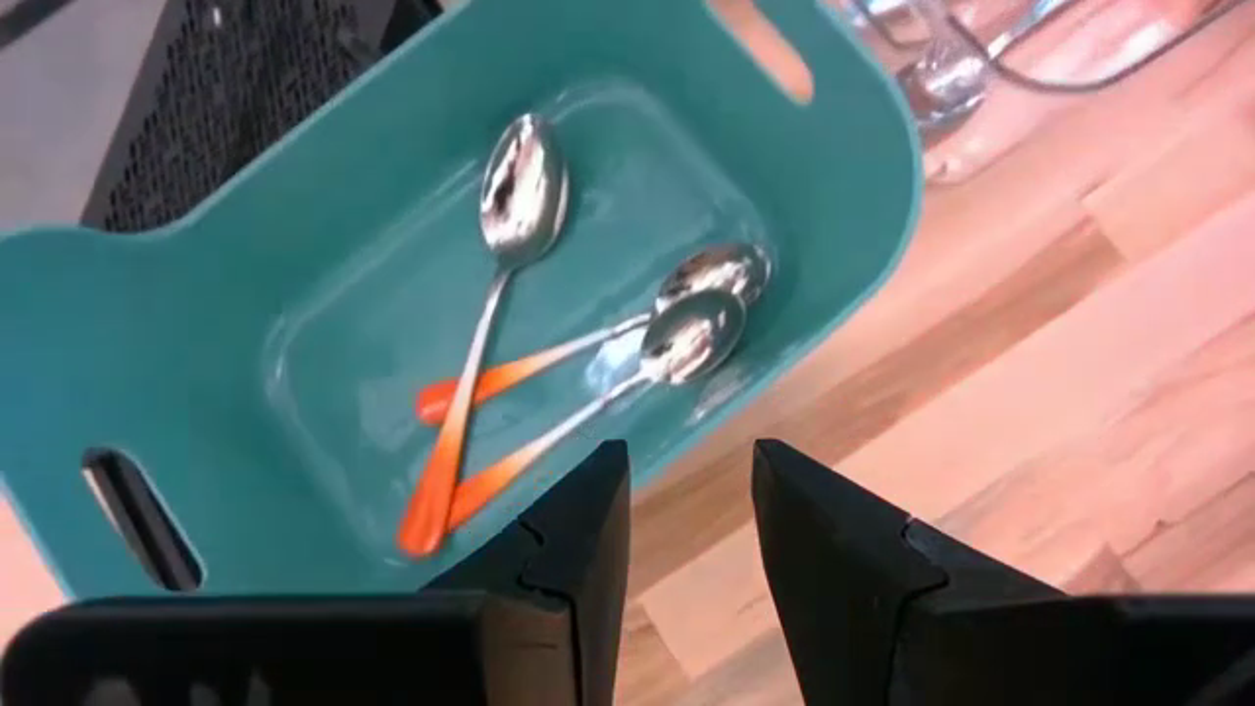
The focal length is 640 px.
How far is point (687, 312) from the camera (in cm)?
26.9
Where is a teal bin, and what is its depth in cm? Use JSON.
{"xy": [228, 342], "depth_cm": 27.3}
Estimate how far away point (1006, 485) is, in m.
0.276
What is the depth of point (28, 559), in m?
0.304
